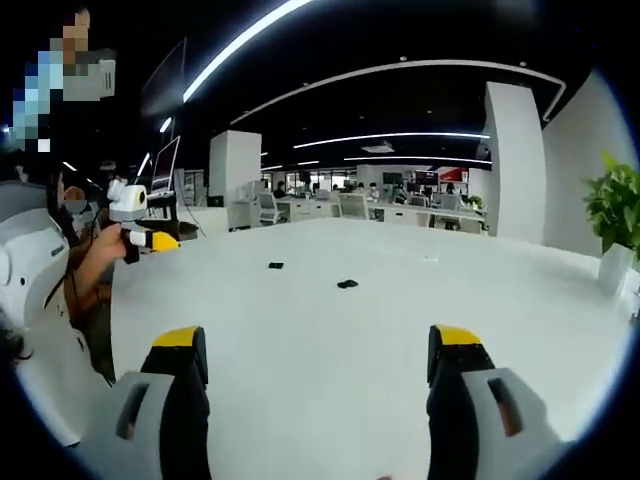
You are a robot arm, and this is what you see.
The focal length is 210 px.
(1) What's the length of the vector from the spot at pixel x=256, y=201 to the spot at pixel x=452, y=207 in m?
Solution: Roughly 3.94 meters.
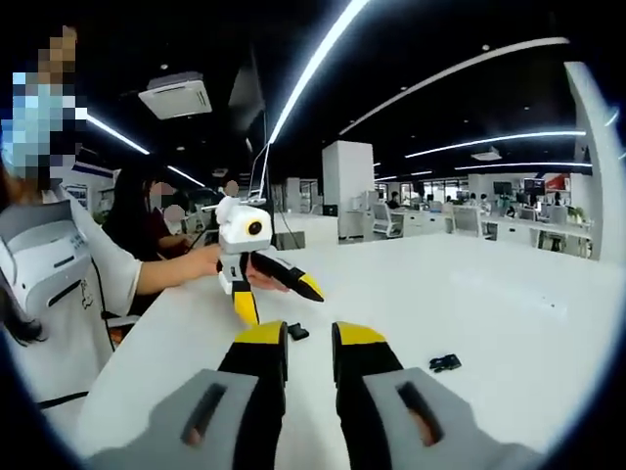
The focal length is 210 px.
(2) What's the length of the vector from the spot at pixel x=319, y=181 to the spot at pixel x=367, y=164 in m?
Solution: Roughly 1.49 meters.
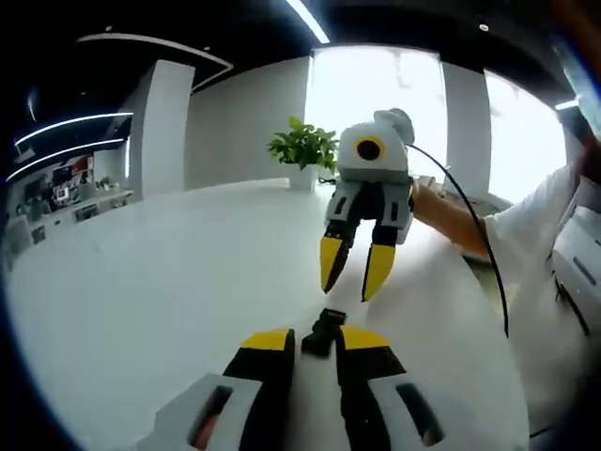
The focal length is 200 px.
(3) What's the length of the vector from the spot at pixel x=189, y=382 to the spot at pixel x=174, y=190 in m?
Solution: Roughly 2.99 meters.
